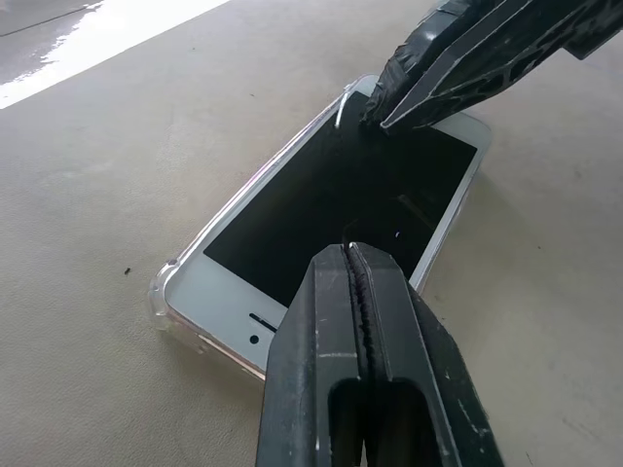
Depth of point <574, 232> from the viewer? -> 13.6 centimeters.
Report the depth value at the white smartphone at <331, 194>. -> 12.4 centimeters.
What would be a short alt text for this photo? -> Two dark grippers over a white smartphone
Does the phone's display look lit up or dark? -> Dark
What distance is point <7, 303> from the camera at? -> 9.0 centimeters.
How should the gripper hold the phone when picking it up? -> Gently, by its side edges
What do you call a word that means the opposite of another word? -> An antonym
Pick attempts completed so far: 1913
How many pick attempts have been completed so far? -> So far, 1913 pick attempts have been completed.
